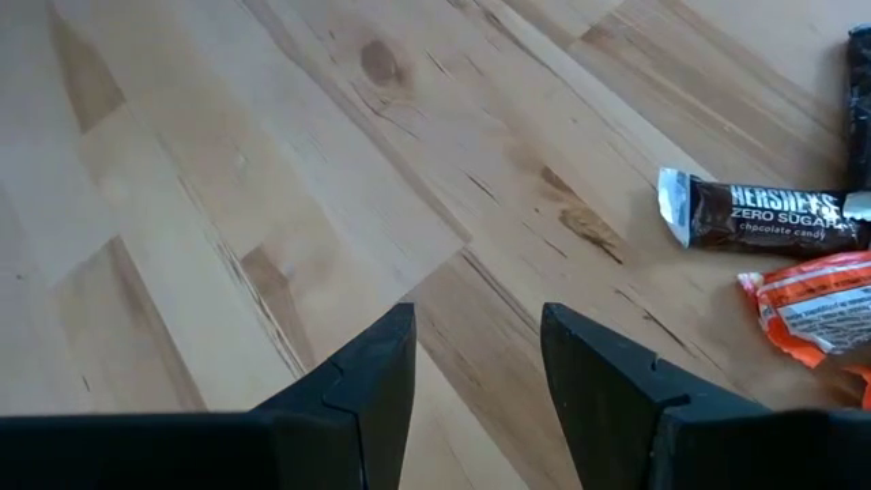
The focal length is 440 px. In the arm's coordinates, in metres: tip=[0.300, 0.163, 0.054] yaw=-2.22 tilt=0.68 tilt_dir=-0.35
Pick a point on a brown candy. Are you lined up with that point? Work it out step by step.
Brown candy: at (756, 217)
Going straight down, the gripper lands at: (511, 339)
Error right in the image: about 0.089 m
Error up in the image: about 0.040 m
Image right, in the arm's axes = (cos(yaw), sin(yaw)) = (cos(-2.22), sin(-2.22)) = (-0.605, -0.797)
Image up, in the arm's axes = (-sin(yaw), cos(yaw)) = (0.797, -0.605)
Move = error right * image right + error up * image up = 0.089 * (-0.605, -0.797) + 0.040 * (0.797, -0.605) = (-0.022, -0.095) m
Goal = tip + move = (0.300, 0.163) + (-0.022, -0.095) = (0.278, 0.068) m
Length of the move = sqrt((-0.022)^2 + (-0.095)^2) = 0.098 m
Lined up (within 0.02 m)? 0.098 >= 0.02, so no
